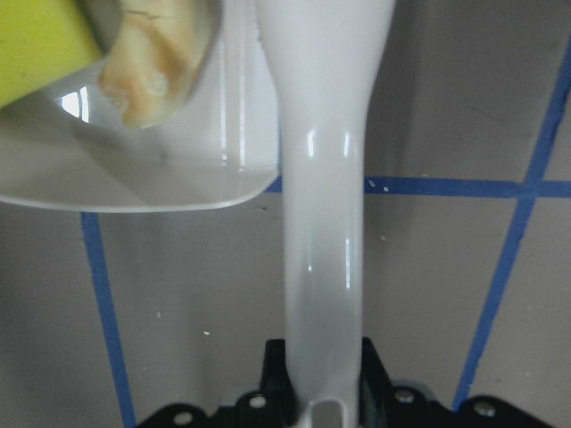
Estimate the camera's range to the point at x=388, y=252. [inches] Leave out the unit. 9
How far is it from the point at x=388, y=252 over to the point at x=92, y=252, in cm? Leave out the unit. 17
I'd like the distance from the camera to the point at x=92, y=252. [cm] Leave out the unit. 24
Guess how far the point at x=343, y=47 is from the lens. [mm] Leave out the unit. 107
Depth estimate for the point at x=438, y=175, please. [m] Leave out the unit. 0.22
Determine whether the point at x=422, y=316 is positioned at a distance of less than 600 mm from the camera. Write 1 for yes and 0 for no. 1
